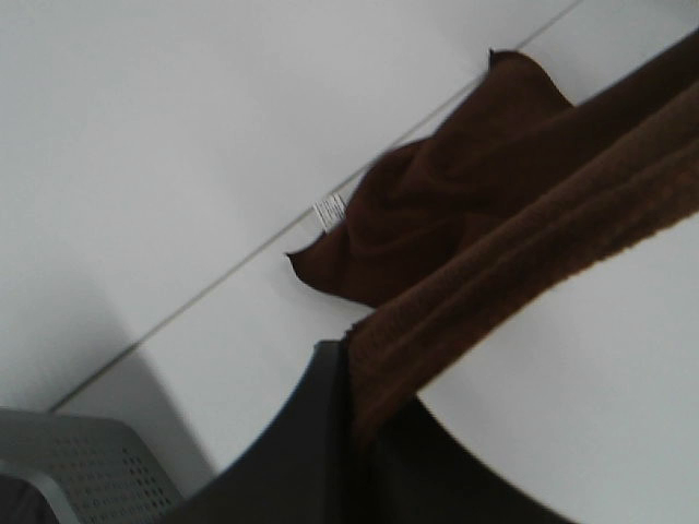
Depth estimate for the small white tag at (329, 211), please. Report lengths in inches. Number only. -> 19.9
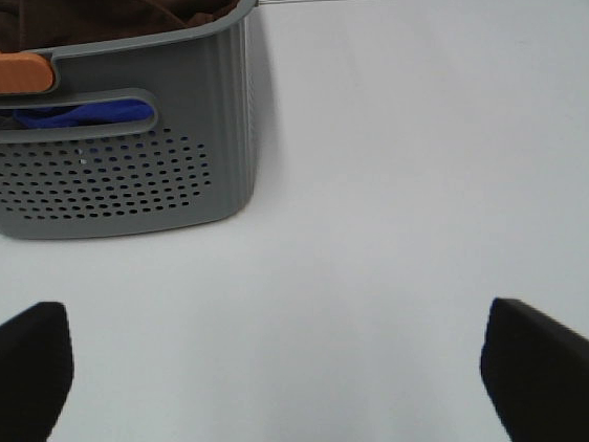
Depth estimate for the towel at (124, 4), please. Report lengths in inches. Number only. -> 18.0
